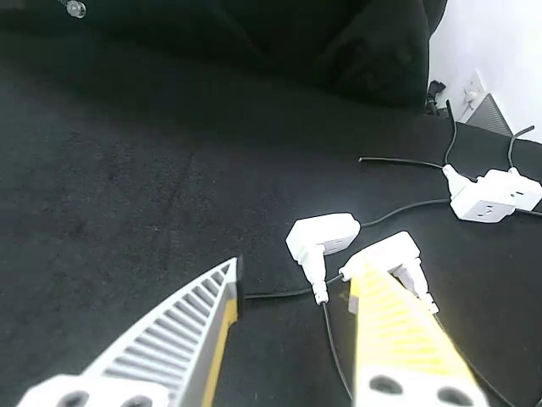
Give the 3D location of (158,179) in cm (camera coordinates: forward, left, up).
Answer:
(30.4, 8.1, 1.5)

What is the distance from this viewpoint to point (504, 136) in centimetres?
44.2

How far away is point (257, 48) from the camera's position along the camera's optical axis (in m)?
0.400

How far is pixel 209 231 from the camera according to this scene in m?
0.282

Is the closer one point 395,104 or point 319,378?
point 319,378

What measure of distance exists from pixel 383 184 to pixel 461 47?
123.9cm

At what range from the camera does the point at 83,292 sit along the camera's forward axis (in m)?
0.237

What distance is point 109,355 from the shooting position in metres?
0.082

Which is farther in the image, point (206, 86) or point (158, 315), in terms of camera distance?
point (206, 86)

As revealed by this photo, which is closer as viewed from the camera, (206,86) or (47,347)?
(47,347)

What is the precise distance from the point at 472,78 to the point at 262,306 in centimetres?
130.3

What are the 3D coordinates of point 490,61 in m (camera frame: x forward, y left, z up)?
(1.195, -0.708, 0.424)

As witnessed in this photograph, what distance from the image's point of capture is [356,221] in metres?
0.316

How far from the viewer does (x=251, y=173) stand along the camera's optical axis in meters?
0.328

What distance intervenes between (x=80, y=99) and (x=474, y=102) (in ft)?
4.066

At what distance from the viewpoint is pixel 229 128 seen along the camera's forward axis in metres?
0.359

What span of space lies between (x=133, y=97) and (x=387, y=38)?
0.250 metres

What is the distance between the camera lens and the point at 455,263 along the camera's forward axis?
309 millimetres

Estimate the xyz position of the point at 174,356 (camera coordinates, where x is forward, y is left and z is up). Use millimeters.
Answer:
(84, 19, -34)

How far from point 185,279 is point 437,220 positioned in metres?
0.222

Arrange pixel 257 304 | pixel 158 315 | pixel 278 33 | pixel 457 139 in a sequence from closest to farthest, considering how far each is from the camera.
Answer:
1. pixel 158 315
2. pixel 257 304
3. pixel 278 33
4. pixel 457 139

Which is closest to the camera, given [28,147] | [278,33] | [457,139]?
[28,147]

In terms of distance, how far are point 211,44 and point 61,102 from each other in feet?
0.514
